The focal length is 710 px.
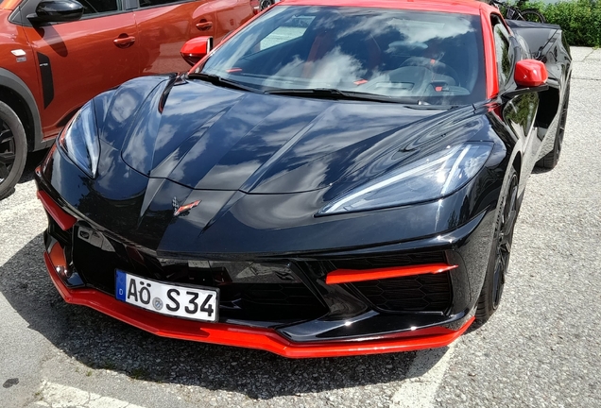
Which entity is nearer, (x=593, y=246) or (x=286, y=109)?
(x=286, y=109)

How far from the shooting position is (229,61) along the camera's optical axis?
3.76 metres

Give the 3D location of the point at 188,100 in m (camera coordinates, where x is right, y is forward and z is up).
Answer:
(-0.52, 3.29, 0.48)

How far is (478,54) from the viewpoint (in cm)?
343

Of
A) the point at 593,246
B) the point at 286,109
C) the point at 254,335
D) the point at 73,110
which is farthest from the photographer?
the point at 73,110

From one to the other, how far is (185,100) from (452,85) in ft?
4.06

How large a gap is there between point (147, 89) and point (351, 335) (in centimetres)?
175

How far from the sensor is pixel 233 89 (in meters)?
3.45

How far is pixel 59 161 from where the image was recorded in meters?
2.97

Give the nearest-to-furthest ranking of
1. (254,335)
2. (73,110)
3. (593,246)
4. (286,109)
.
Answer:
1. (254,335)
2. (286,109)
3. (593,246)
4. (73,110)

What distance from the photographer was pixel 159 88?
11.6ft

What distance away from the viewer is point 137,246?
2439 millimetres

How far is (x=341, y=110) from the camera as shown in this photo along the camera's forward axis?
10.2 feet

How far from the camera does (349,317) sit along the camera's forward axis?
2.45 m

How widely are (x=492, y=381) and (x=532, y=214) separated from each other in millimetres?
2030

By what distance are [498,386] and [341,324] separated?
665mm

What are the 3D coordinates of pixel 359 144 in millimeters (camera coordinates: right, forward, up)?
(231, 2791, 231)

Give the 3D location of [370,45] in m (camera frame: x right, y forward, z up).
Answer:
(0.35, 3.52, 0.78)

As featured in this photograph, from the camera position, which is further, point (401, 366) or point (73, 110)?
point (73, 110)

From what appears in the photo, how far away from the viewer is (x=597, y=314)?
3201 mm

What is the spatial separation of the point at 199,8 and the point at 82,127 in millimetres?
2855

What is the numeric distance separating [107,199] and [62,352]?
2.04 feet

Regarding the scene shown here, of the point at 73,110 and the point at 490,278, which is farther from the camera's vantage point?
the point at 73,110
